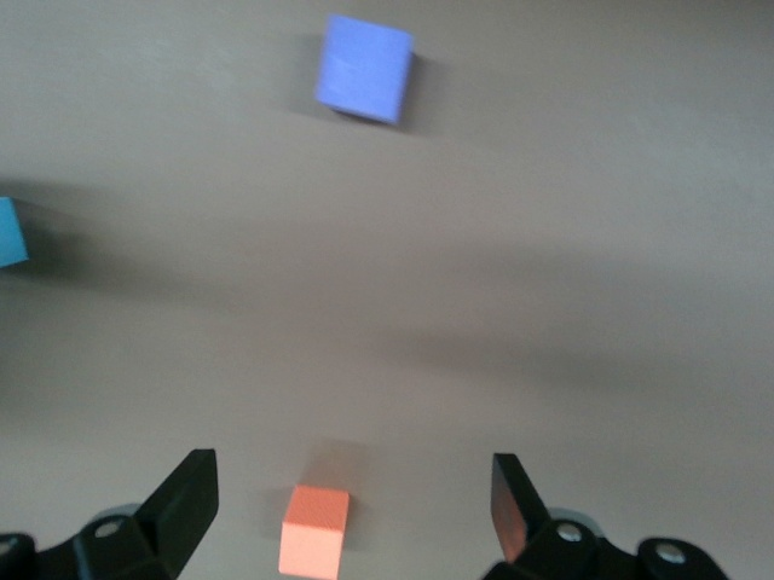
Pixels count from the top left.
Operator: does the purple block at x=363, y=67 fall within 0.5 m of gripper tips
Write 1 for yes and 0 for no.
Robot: 1
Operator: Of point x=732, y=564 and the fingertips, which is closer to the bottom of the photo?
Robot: point x=732, y=564
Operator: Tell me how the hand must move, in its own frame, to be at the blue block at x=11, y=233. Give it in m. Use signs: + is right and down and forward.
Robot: [-0.337, -0.082, 0.280]
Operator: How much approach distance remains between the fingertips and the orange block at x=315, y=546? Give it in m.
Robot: 0.279
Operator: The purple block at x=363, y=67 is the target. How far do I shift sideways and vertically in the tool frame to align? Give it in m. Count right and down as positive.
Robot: [-0.007, -0.202]
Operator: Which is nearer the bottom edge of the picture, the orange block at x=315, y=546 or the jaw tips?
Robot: the orange block at x=315, y=546
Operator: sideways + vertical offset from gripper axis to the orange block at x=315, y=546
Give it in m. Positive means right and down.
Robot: [-0.062, 0.230]
